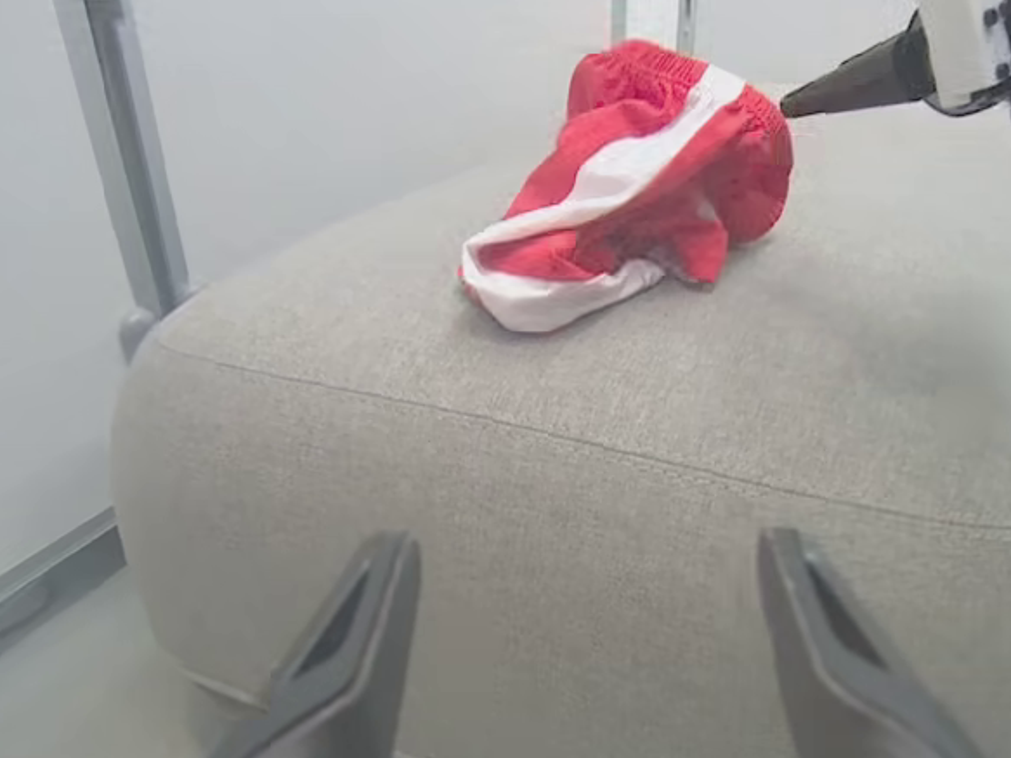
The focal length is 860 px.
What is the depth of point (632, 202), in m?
0.400
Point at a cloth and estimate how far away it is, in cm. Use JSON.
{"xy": [661, 181], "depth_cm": 39.9}
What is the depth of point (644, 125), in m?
0.419
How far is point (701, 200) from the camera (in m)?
0.432
